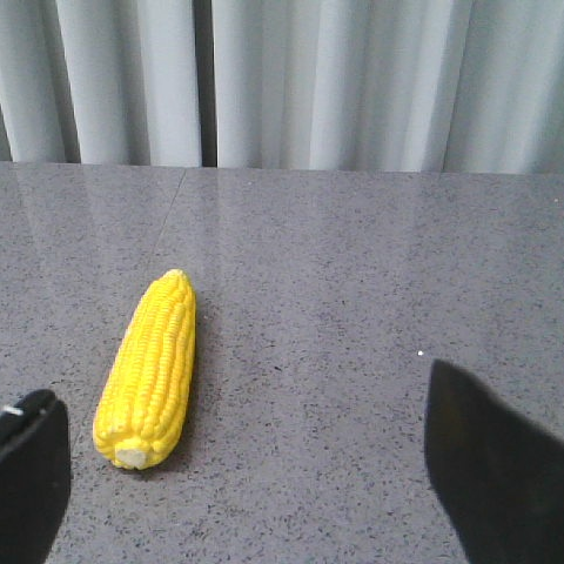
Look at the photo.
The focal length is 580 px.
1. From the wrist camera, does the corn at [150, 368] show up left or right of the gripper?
Left.
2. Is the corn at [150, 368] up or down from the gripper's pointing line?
Down.
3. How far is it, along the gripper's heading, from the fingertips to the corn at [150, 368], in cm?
20.6 cm.
